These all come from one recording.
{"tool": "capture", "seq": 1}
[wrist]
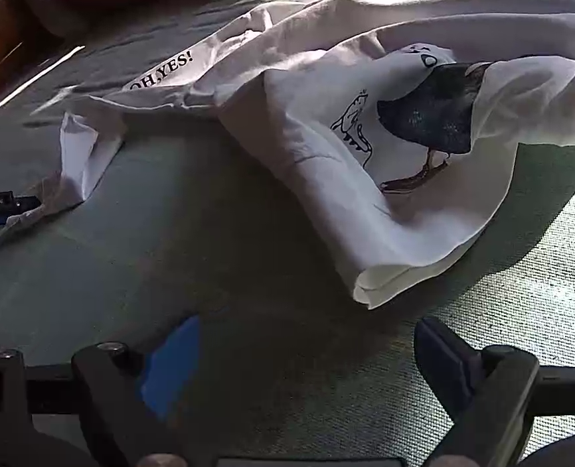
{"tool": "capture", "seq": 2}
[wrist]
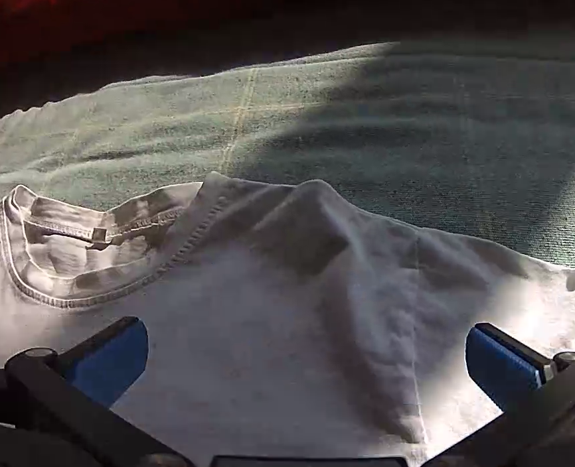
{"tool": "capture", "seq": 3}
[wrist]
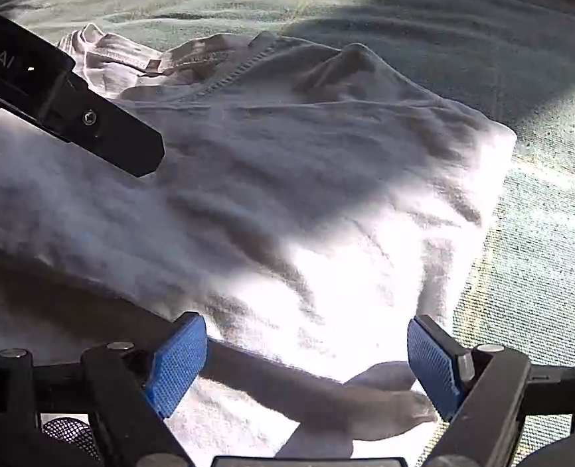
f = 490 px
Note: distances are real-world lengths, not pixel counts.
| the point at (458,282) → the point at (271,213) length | 3.4 in. |
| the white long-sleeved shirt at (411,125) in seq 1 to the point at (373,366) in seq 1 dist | 5.1 in. |
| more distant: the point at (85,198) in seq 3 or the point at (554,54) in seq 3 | The point at (554,54) in seq 3. |
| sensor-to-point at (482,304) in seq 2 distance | 8.4 in. |
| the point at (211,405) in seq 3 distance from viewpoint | 6.9 in. |
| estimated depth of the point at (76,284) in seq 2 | 11.2 in. |
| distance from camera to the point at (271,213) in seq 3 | 8.6 in. |
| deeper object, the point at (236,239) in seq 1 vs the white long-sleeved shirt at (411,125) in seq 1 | The point at (236,239) in seq 1. |
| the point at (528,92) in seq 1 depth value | 8.3 in. |
